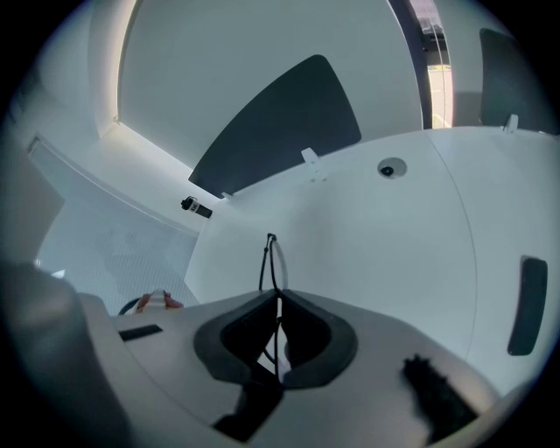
Q1. Tell me the distance from the viewpoint to the spot at column 234, row 214. (in cm) Digits only.
A1. 61.7

Q2. Compare the depth of the spot at column 225, row 205 and the spot at column 279, row 155; which is closer to the camera?
A2. spot at column 279, row 155

Q3. Give me the depth of the spot at column 335, row 129. (in cm) Digits only.
A3. 28.4

Q4. Of the spot at column 257, row 194 and the spot at column 282, row 109, which has the smaller depth?
A4. spot at column 282, row 109

Q5. Looking at this photo, what's the depth of the spot at column 192, row 198? (in cm) Digits only.
A5. 78.1

